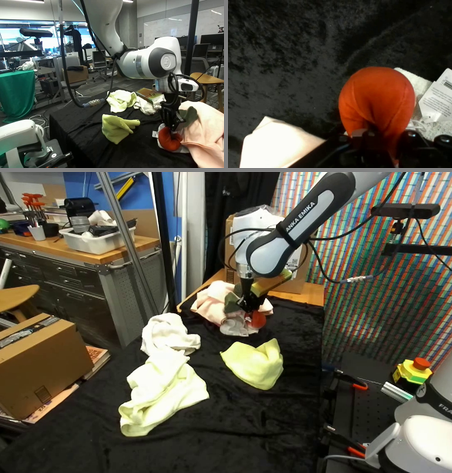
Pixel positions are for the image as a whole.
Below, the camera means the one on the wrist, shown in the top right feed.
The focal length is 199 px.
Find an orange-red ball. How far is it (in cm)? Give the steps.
Location: (377, 94)
Edge pixels: (339, 98), (409, 121)
Size in pixels = sqrt((409 - 339)^2 + (121 - 98)^2) = 74 px
Physical size: about 5.6 cm
Distance from the camera = focal length * physical size / size in pixels = 199 * 5.6 / 74 = 15.1 cm
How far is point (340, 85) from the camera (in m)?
0.216
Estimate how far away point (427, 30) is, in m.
0.184
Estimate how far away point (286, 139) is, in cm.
20.2
